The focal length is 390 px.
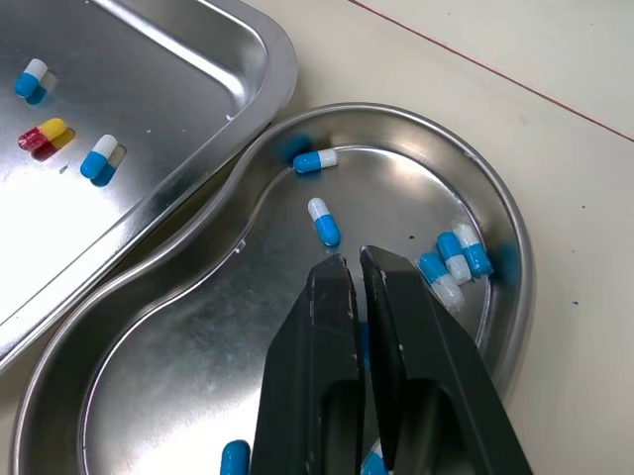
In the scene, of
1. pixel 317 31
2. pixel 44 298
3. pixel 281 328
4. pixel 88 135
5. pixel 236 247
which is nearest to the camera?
pixel 281 328

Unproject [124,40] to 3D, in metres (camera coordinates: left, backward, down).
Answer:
(0.105, -0.206, -0.108)

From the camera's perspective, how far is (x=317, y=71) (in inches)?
7.34

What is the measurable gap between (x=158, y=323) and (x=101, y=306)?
0.019 metres

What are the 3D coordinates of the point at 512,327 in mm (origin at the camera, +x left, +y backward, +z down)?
(-58, -115, 26)

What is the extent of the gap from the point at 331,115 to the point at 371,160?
2.5 cm

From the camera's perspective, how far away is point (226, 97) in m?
0.185

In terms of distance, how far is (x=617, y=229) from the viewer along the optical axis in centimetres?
14.5

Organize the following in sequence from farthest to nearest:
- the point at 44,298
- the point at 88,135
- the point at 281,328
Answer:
the point at 88,135
the point at 44,298
the point at 281,328

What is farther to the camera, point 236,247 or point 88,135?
point 88,135

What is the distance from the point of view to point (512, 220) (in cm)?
13.1

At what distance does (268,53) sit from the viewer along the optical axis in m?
0.166

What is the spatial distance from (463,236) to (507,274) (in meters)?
0.021

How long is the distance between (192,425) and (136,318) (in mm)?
41

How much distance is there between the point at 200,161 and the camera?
14.3 centimetres

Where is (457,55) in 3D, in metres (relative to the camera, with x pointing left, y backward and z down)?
(-0.069, -0.190, -0.091)

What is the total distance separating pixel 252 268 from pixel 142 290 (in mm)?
38

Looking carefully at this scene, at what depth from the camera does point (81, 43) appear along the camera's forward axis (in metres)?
0.206

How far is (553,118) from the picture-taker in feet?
0.560

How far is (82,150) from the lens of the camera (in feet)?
0.573

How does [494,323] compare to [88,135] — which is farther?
[88,135]

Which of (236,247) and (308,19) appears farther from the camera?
(308,19)
